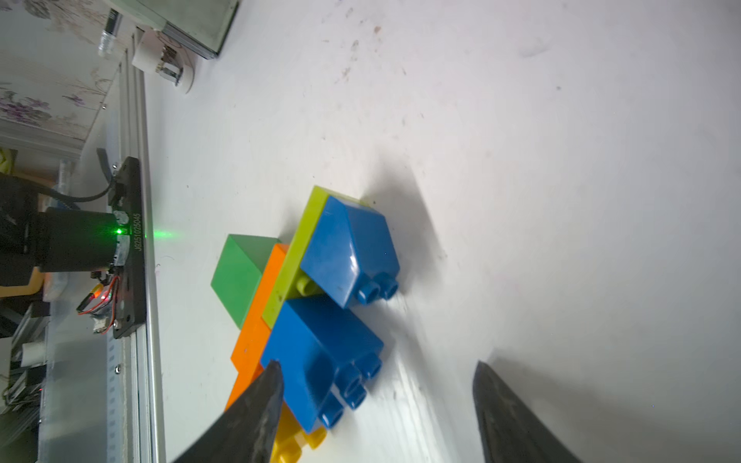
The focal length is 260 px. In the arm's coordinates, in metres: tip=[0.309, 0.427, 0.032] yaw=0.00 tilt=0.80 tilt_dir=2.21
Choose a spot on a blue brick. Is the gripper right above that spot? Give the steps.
Blue brick: at (320, 348)
Where the gripper would land: (402, 359)
Error right in the picture ≈ -0.018 m
Error up in the picture ≈ 0.009 m
Picture right, in the arm's axes = (cos(yaw), sin(yaw)) = (cos(0.00), sin(0.00)) = (1.000, 0.000)
Picture up, in the arm's axes = (-sin(yaw), cos(yaw)) = (0.000, 1.000)
Move = error right × picture right + error up × picture up = -0.018 × (1.000, 0.000) + 0.009 × (0.000, 1.000) = (-0.018, 0.009) m
Target = tip + move = (0.309, 0.427) + (-0.018, 0.009) = (0.291, 0.436) m
Distance to move = √((-0.018)² + 0.009²) = 0.02012 m
Lined up (within 0.02 m)? 0.02012 ≥ 0.02, so no
